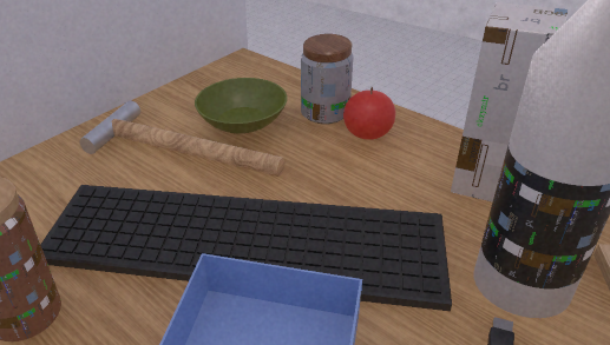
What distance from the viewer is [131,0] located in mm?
815

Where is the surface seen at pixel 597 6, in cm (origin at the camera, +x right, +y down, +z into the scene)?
(19.5, -11.2, 41.6)

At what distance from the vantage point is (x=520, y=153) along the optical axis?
480 millimetres

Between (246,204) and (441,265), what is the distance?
0.22m

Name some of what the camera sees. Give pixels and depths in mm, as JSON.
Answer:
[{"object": "hammer", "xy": [176, 143], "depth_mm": 750}, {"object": "keyboard", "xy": [254, 232], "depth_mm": 617}, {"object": "jar", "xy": [326, 78], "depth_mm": 776}]

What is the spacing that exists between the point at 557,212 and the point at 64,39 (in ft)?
2.08

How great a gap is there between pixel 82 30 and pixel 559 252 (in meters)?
0.65

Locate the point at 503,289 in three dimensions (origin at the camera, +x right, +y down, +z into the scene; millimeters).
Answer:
(180, 108, 549)

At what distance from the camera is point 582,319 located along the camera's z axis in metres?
0.55

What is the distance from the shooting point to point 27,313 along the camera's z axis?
1.612ft

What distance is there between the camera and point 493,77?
1.984 feet

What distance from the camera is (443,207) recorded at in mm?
679

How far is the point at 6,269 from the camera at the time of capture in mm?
455

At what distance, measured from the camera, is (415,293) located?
55.5 centimetres

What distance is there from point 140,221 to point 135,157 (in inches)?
6.16
